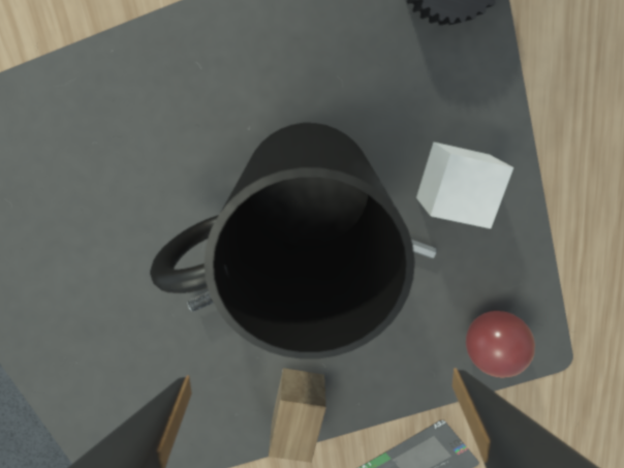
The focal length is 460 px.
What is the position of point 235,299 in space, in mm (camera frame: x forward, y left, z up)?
(182, 30, -25)

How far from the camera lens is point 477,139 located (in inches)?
10.25

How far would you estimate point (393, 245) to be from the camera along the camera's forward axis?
190mm

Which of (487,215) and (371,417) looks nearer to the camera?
(487,215)

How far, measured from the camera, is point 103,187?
268 mm

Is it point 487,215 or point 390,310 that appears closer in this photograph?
point 390,310

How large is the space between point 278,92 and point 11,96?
142mm

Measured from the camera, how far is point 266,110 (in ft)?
0.831

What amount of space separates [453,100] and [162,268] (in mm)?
174

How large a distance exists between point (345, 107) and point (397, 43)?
1.64 inches

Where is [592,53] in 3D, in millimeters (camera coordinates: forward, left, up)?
(245, -149, 96)

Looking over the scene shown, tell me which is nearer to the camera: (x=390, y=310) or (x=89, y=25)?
(x=390, y=310)

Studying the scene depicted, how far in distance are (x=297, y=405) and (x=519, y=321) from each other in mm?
143

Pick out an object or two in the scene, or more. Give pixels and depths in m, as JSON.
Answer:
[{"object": "cube", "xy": [463, 185], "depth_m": 0.235}, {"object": "ball", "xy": [500, 344], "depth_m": 0.267}, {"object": "mug", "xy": [301, 248], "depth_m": 0.272}, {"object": "card", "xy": [420, 459], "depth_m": 0.344}, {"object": "block", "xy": [298, 415], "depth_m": 0.287}]

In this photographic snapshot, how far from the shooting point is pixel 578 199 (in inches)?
10.81

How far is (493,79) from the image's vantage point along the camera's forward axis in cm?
24.9

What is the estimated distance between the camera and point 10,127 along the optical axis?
0.838ft

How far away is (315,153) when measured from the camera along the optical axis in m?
0.175
